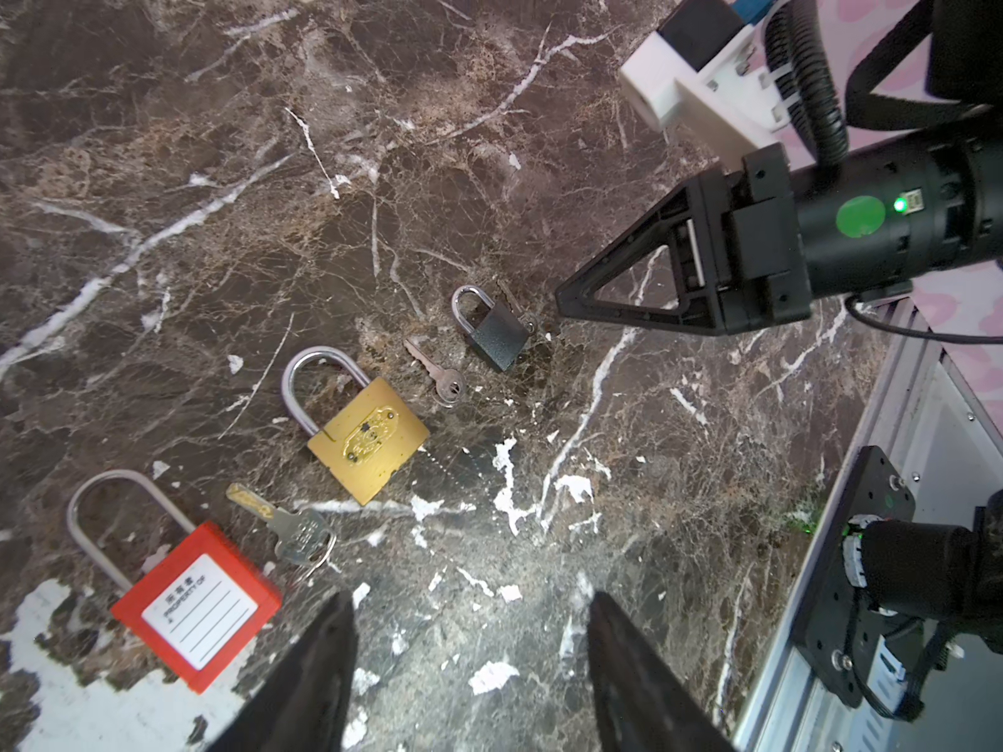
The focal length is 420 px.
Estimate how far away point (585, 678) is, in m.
0.24
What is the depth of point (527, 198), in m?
0.29
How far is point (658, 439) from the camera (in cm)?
29.6
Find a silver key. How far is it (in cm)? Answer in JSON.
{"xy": [449, 380], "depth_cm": 24.1}
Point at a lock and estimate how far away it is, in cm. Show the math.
Location: (499, 338)
Edge pixels: (453, 293), (517, 354)
Size in pixels = √((517 − 453)² + (354 − 293)²) = 88 px
Actual size ≈ 5.1 cm
Distance = focal length × actual size ÷ size in pixels = 420 × 5.1 ÷ 88 = 24.3 cm
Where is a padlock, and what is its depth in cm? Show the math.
Location: (202, 601)
Edge pixels: (78, 488), (244, 646)
Size in pixels = √((244 − 78)² + (646 − 488)²) = 229 px
Actual size ≈ 8.9 cm
Distance = focal length × actual size ÷ size in pixels = 420 × 8.9 ÷ 229 = 16.3 cm
